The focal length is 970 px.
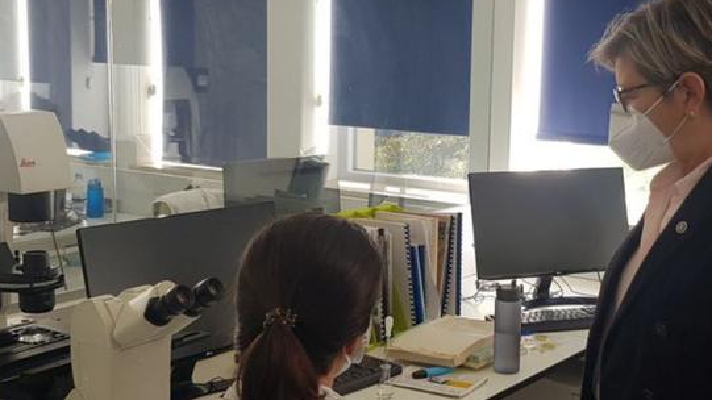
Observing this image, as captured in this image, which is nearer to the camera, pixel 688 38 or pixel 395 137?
pixel 688 38

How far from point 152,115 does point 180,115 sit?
13cm

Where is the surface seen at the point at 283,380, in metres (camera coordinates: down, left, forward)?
(0.23, 0.09, 1.24)

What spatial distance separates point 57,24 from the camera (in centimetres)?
403

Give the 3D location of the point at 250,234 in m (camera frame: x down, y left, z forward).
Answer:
(0.09, 0.28, 2.61)

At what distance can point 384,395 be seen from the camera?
92.5 inches

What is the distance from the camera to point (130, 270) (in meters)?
2.28

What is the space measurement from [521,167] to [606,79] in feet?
1.76

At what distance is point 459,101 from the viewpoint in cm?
410

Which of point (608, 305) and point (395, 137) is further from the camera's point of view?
point (395, 137)

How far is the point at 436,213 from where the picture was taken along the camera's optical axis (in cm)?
296

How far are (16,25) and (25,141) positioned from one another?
79.7 inches

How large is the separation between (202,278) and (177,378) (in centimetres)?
33

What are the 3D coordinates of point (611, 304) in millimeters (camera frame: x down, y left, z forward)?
(200, -489, 1833)

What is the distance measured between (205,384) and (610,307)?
3.33 feet

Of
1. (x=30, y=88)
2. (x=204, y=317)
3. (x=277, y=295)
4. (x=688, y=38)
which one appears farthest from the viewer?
(x=30, y=88)

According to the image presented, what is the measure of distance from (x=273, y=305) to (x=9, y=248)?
994 mm

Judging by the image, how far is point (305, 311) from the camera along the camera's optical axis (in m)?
1.32

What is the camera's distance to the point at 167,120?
4.38 metres

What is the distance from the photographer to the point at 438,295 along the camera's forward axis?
2910 mm

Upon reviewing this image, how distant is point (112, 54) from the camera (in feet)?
13.7

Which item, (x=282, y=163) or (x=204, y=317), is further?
(x=282, y=163)

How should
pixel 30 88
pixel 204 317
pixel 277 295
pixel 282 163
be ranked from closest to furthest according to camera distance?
pixel 277 295 < pixel 204 317 < pixel 282 163 < pixel 30 88
